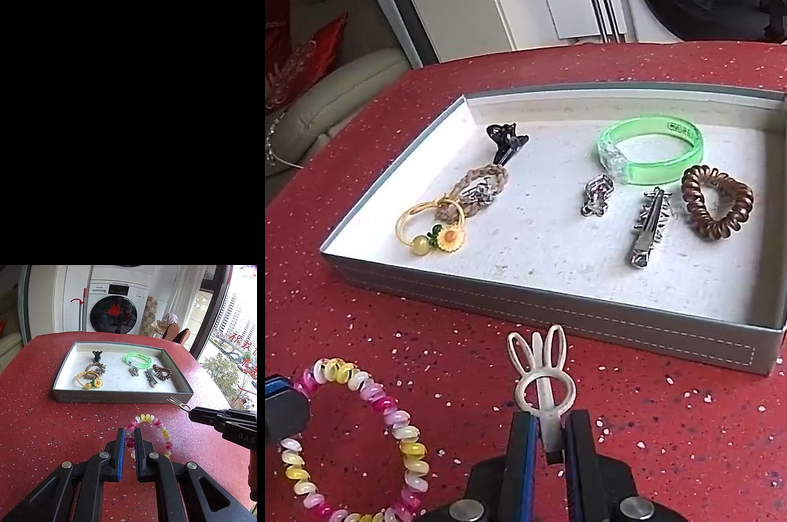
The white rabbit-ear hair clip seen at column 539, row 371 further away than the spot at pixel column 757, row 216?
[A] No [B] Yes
[A]
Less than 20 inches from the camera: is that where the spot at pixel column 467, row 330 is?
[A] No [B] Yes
[B]
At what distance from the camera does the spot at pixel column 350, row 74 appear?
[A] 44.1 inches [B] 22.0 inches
[A]
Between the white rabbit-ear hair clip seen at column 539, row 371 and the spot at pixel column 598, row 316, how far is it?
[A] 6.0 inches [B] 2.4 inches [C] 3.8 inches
[B]
